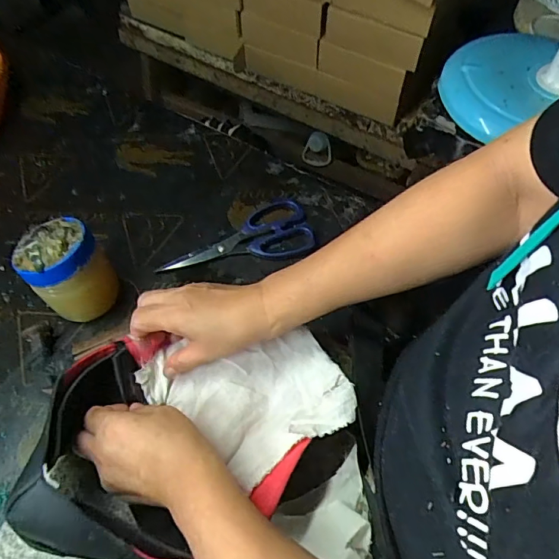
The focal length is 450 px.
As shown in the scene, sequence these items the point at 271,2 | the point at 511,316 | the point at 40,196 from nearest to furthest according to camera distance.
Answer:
the point at 511,316, the point at 40,196, the point at 271,2

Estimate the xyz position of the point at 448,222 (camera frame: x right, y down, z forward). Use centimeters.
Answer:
(12.0, -4.0, 31.8)

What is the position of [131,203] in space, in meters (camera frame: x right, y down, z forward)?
(-0.195, -0.100, 0.590)

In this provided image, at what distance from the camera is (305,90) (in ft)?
3.75

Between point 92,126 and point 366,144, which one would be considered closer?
point 92,126

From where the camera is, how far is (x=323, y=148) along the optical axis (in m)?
1.30

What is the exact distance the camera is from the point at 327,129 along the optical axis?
114.1 centimetres

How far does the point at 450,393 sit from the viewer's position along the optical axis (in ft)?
0.87

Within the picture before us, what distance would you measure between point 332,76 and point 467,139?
0.41 metres

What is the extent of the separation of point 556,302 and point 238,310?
0.24m

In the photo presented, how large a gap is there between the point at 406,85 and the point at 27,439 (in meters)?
0.90

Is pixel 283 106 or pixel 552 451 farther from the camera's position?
pixel 283 106

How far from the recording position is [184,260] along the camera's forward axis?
1.740 feet

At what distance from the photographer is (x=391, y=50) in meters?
0.87

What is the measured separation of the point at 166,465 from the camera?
32.5 cm

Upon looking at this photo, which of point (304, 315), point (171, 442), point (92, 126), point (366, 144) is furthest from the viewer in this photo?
point (366, 144)

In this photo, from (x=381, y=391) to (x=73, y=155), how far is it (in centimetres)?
53.9

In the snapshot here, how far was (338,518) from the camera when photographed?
0.36 meters

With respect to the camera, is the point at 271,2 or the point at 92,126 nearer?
the point at 92,126

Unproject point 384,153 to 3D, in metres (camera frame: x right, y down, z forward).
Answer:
(0.259, -0.311, 1.104)

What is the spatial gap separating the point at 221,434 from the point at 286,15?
950mm

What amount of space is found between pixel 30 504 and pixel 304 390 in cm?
22.5

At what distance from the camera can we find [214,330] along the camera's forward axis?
0.37m
